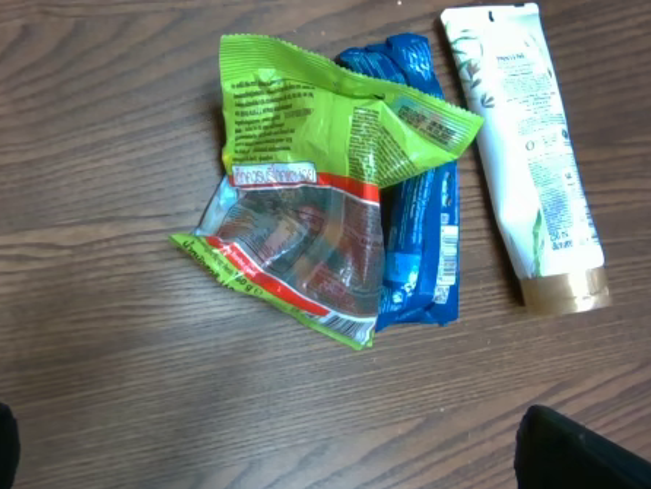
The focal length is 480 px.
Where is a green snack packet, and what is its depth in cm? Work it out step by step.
Location: (334, 132)
Endpoints: (252, 293), (355, 74)
Span in pixels = √((355 − 252)² + (293 − 74)²) = 242 px
Real span ≈ 12.6 cm
Distance = focal length × real span / span in pixels = 480 × 12.6 / 242 = 25.0 cm
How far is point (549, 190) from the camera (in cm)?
29.4
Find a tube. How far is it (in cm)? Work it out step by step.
Location: (494, 31)
Endpoints: (484, 168), (571, 145)
Span in pixels = √((571 − 484)² + (168 − 145)²) = 90 px
Real span ≈ 5.5 cm
Distance = focal length × real span / span in pixels = 480 × 5.5 / 90 = 29.3 cm
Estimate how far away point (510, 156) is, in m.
0.30
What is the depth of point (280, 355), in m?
0.30
